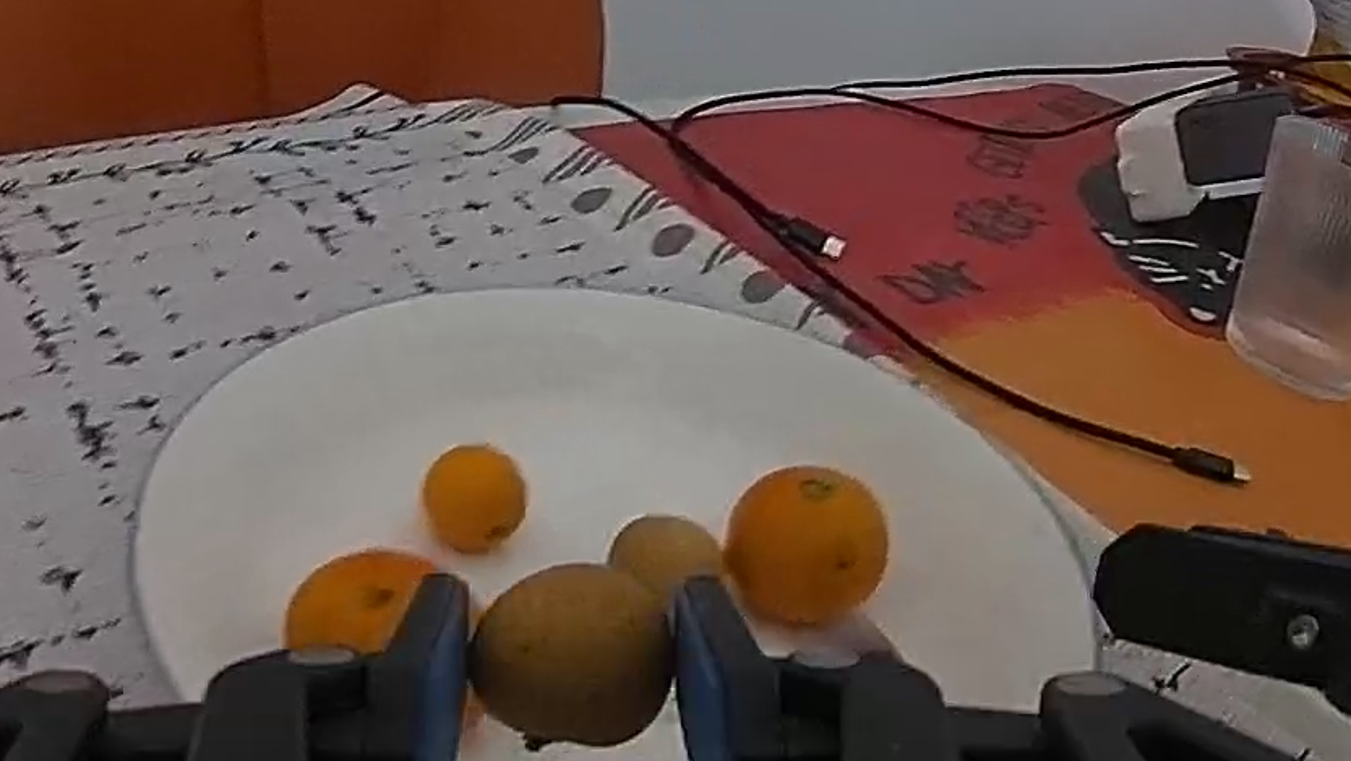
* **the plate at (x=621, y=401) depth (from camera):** 33 centimetres
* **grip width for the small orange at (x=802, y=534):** 4 centimetres
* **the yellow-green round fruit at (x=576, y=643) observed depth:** 13 centimetres
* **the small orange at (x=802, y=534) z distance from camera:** 26 centimetres
